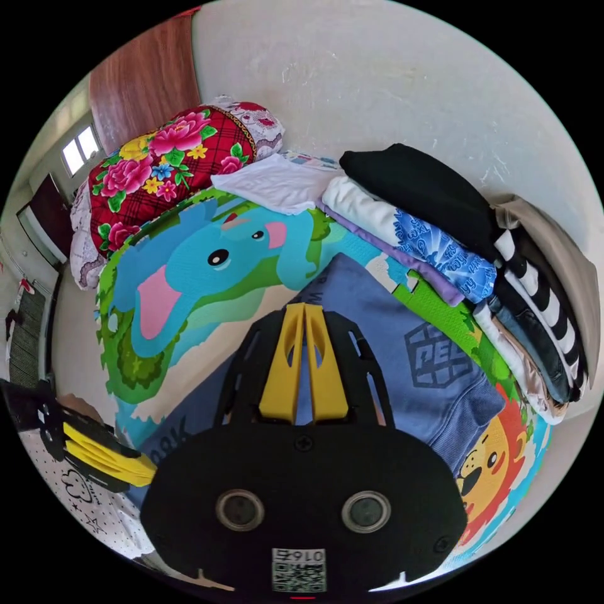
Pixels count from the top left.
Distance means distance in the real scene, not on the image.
est. distance the point at (262,219) to the point at (298,219): 9.6 centimetres
farther from lens, the point at (422,304) or the point at (380,246): the point at (380,246)
the point at (408,214) observed depth: 26.8 centimetres
the point at (283,226) depth (from camera): 40.5 centimetres
sensor-to-point at (445,309) distance: 29.6 centimetres
lens-to-point at (298,219) distance: 41.7 centimetres
